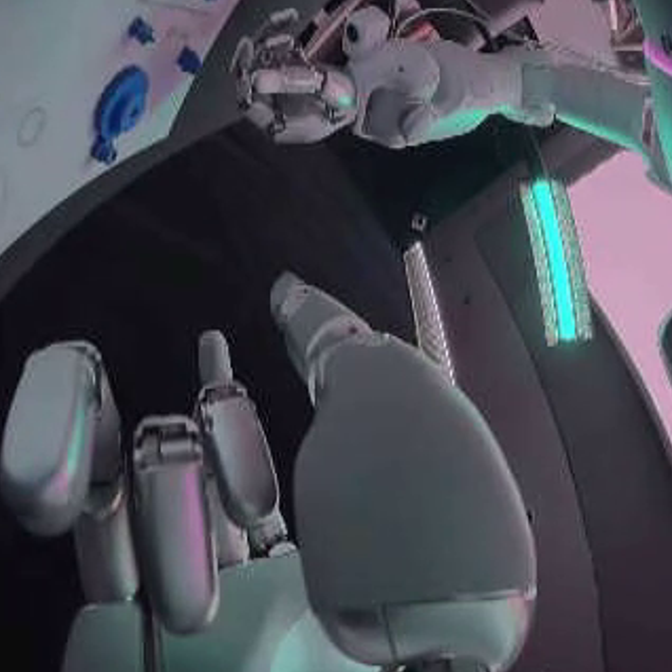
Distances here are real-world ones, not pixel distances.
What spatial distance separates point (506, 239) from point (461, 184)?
90.0 centimetres

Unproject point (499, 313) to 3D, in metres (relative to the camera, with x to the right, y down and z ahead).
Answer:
(1.141, -0.150, 1.849)

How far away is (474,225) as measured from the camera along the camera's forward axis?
2.522m

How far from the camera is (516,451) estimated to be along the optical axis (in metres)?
1.326

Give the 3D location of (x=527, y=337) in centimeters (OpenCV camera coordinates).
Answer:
(119.7, -3.0, 159.9)

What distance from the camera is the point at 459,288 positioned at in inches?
90.10

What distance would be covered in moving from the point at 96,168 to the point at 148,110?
83 mm

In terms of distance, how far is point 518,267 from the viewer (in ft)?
6.200

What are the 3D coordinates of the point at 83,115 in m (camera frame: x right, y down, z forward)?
(-0.194, -0.156, 0.151)

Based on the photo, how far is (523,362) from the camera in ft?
5.078

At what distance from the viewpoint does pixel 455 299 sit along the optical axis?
7.442 feet

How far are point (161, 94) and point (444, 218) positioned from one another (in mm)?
3074

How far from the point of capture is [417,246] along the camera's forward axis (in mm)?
2952

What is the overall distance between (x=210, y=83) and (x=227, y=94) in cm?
11.1

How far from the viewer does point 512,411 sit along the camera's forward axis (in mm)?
1456

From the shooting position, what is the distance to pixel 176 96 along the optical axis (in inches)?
11.27
